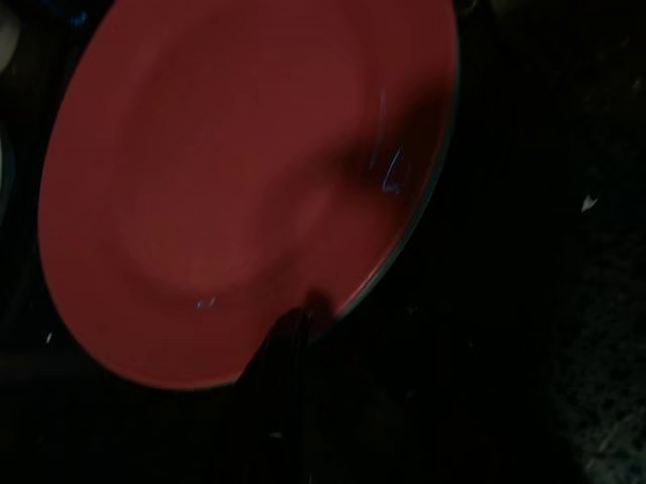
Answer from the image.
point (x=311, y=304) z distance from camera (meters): 0.123
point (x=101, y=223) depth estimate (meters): 0.209
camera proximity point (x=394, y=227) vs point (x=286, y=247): point (x=394, y=227)
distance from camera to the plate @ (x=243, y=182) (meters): 0.164
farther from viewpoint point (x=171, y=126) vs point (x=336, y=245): point (x=171, y=126)
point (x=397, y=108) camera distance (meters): 0.126
